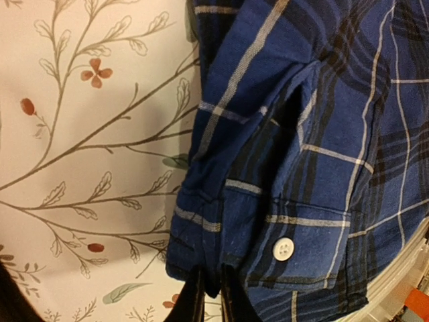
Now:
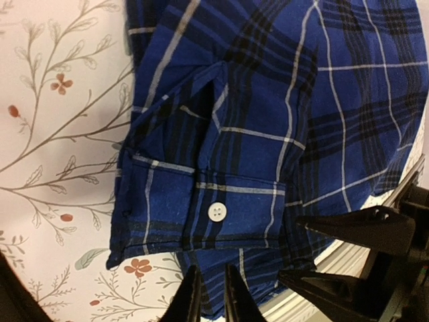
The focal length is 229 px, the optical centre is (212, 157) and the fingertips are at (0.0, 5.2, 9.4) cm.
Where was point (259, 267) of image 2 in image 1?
[313, 304]
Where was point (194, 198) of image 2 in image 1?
[260, 234]
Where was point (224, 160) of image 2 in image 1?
[297, 185]
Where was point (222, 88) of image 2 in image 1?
[310, 94]
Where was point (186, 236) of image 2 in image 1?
[243, 275]
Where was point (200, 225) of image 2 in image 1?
[262, 264]
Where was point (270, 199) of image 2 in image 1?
[338, 232]
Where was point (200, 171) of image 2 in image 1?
[273, 200]
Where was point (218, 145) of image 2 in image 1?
[294, 166]
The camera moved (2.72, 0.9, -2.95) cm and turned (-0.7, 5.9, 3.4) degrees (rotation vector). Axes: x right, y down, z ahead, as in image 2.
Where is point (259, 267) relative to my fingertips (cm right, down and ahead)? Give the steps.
Same point in image 1: (313, 304)
Lens distortion: too large to triangulate
Depth ≈ 17.9 cm
Right of the camera ≈ 4.0 cm
Down from the camera ≈ 9.5 cm
From the fingertips = (right, down, depth) − fingertips = (4.0, 9.5, 17.9) − (0.0, 5.2, 9.4) = (4.0, 4.3, 8.5) cm
Would the fingertips close on that exact spot? no
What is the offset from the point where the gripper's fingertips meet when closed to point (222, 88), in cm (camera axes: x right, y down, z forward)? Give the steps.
Same point in image 1: (310, 94)
Lens distortion: too large to triangulate
Depth ≈ 12.9 cm
Right of the camera ≈ 0.6 cm
Down from the camera ≈ -4.1 cm
From the fingertips = (right, down, depth) − fingertips = (0.6, -4.1, 12.9) − (0.0, 5.2, 9.4) = (0.6, -9.3, 3.5) cm
Would the fingertips close on that exact spot? no
